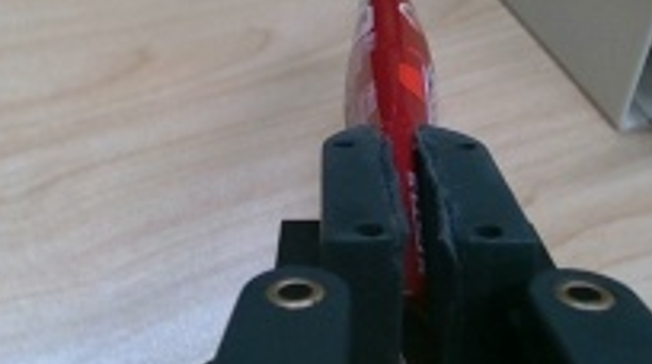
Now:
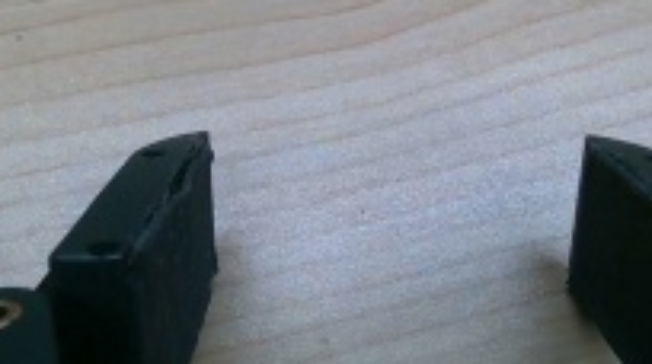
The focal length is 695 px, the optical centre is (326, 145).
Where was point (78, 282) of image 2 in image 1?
on the gripper
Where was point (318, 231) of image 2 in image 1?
out of view
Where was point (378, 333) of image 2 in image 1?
out of view
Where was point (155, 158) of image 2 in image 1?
on the gripper
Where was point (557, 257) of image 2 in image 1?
out of view
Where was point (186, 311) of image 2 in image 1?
on the gripper
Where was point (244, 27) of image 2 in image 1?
out of view
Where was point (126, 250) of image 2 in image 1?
on the gripper
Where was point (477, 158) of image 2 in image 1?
out of view
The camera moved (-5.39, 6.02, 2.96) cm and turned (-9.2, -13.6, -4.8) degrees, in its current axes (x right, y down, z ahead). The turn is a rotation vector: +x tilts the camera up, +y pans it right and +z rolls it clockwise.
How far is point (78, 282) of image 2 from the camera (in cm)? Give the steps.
Same point in image 1: it moves with the camera, so can't triangulate
Estimated depth ≈ 6.3 cm
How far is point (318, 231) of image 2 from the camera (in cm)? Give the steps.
Same point in image 1: out of view, so can't triangulate
Estimated depth ≈ 11.1 cm
